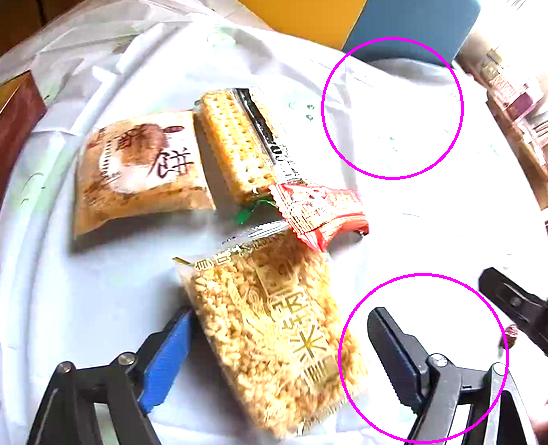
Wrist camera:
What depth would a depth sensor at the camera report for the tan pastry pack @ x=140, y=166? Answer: ~11.5 centimeters.
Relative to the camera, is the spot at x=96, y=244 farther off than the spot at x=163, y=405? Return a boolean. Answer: True
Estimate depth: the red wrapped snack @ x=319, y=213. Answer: ~12.4 centimeters.
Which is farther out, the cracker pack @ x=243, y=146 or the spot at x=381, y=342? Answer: The cracker pack @ x=243, y=146.
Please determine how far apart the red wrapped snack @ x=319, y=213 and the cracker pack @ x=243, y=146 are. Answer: ~6.1 centimeters.
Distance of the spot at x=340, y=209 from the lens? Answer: ~13.4 centimeters.
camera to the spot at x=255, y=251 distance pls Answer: ~11.5 centimeters.
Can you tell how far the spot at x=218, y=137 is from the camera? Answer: ~14.0 centimeters.
